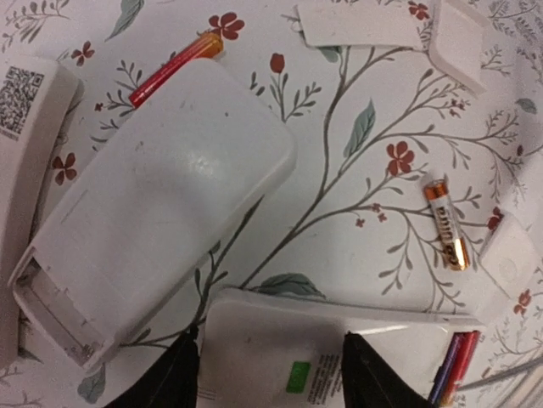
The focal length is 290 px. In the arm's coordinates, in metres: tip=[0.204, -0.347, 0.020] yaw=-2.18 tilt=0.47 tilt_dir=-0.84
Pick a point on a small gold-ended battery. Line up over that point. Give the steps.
Small gold-ended battery: pixel (436, 190)
Going straight down, the gripper lands at: (270, 346)
Gap right in the image ~ 0.073 m
Gap up in the image ~ 0.056 m
Image right, in the arm's axes = (cos(yaw), sin(yaw)) = (cos(-2.18), sin(-2.18)) = (-0.572, -0.820)
Image up, in the arm's axes = (-sin(yaw), cos(yaw)) = (0.820, -0.572)
Move = gap right * image right + gap up * image up = 0.073 * (-0.572, -0.820) + 0.056 * (0.820, -0.572) = (0.004, -0.092) m
Target = tip + move = (0.204, -0.347) + (0.004, -0.092) = (0.208, -0.439) m
Distance to move = sqrt(0.004**2 + (-0.092)**2) = 0.092 m
Lined up to begin with (within 0.02 m)? 0.092 >= 0.02, so no
